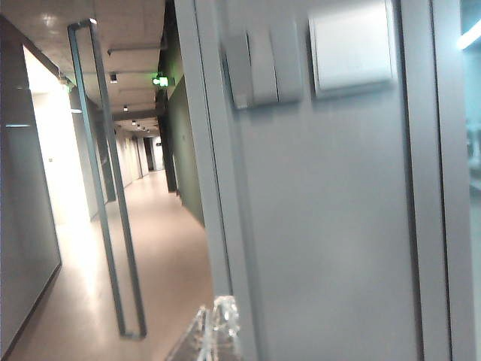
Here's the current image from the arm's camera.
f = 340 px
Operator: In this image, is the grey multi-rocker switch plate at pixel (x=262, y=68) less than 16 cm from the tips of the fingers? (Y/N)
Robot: N
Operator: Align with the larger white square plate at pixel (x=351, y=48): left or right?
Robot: Right
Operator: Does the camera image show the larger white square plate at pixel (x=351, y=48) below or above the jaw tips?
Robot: Above
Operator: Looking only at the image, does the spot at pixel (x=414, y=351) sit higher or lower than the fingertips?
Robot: Lower
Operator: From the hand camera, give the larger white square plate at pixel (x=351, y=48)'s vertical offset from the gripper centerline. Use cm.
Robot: Up: 1.0 cm
